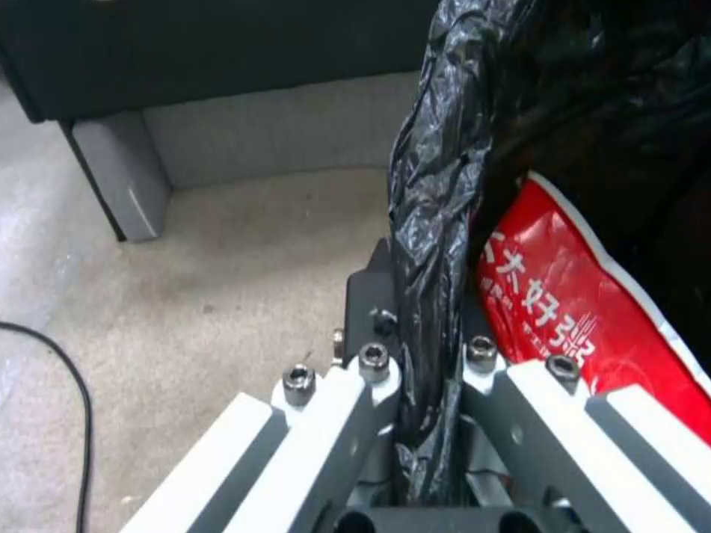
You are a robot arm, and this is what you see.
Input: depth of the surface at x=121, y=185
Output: 56.1 cm.
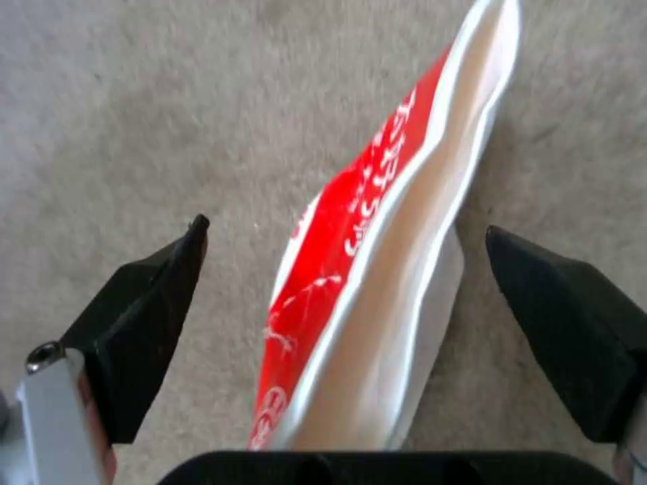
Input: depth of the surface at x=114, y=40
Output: 24.0 cm.
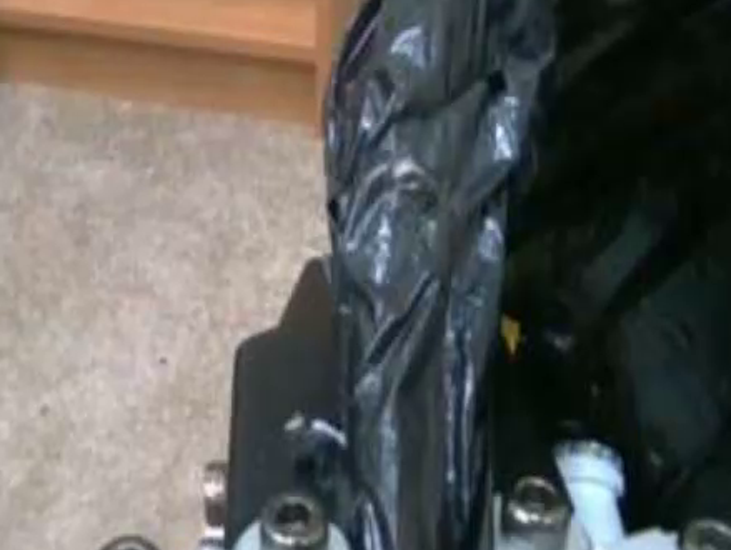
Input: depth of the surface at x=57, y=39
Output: 73.6 cm.
